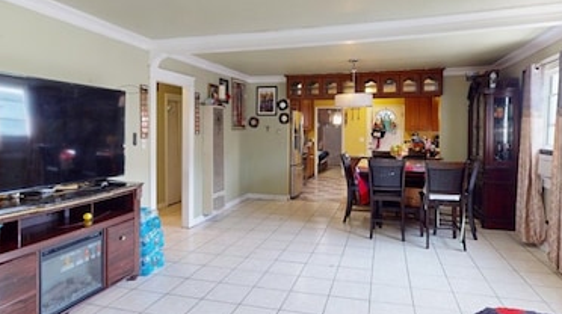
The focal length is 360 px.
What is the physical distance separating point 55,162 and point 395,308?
273 centimetres

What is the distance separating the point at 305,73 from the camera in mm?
6220

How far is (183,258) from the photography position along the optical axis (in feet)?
12.4

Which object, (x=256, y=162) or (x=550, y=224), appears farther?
(x=256, y=162)

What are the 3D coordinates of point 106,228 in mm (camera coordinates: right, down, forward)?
(-1380, 557, 2862)

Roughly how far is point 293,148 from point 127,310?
14.8 feet

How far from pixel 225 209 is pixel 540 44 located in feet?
15.8

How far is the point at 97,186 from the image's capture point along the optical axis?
3.02 metres

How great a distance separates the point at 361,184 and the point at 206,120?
8.12ft

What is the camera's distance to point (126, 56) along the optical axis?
365 centimetres

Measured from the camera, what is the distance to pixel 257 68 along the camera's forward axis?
583 cm

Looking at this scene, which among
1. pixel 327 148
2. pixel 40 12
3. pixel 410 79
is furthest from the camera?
pixel 327 148

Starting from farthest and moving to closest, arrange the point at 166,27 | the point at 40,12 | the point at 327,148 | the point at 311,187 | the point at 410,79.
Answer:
the point at 327,148
the point at 311,187
the point at 410,79
the point at 166,27
the point at 40,12

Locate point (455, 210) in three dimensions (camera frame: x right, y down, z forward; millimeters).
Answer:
(2145, 646, 4493)

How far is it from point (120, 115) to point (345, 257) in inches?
104

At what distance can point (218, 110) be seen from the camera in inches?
223

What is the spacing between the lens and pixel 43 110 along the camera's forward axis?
2.48 m

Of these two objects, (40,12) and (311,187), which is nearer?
(40,12)

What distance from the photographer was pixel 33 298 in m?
2.29

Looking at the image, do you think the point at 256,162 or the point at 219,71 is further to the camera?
the point at 256,162

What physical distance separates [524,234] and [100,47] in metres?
4.94

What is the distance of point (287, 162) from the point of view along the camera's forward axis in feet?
22.0

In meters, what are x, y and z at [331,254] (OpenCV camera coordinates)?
(0.54, 1.04, 3.94)
